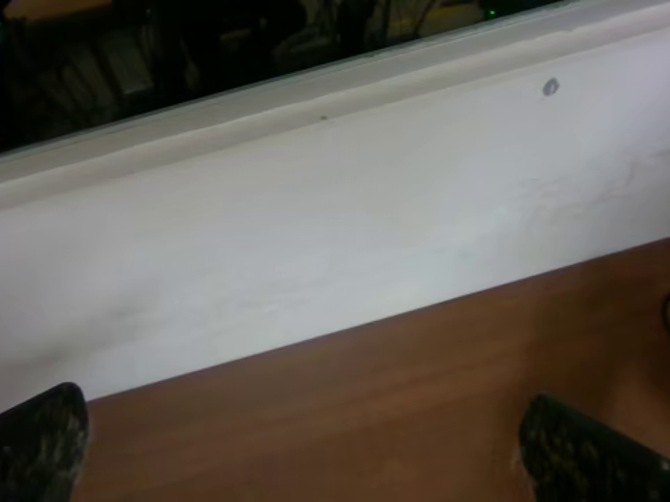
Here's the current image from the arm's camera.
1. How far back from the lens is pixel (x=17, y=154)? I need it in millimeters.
424 mm
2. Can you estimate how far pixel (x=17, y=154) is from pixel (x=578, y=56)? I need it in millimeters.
559 mm
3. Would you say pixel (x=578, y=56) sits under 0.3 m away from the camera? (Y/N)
N
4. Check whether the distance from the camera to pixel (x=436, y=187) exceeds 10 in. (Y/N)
Y
